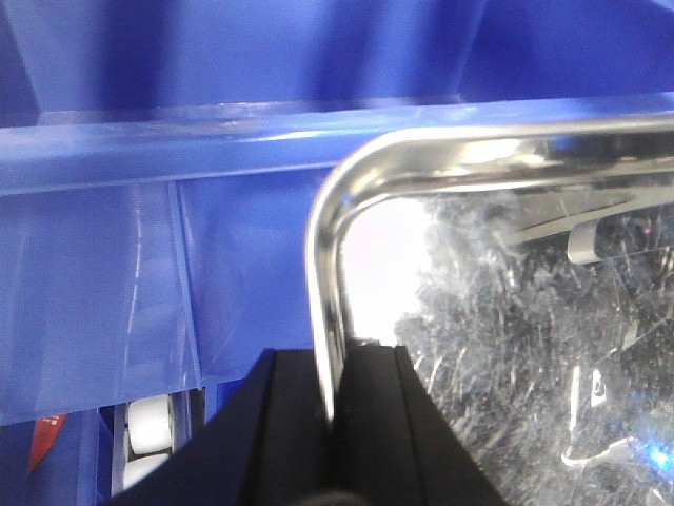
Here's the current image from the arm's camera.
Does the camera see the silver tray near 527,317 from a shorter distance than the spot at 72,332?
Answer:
Yes.
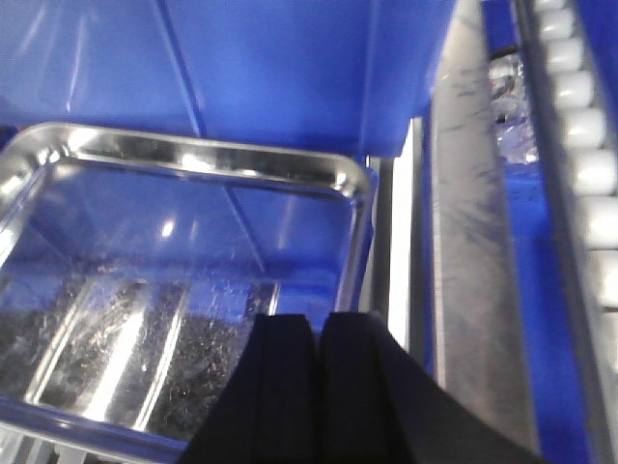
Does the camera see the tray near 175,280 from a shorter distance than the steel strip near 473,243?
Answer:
No.
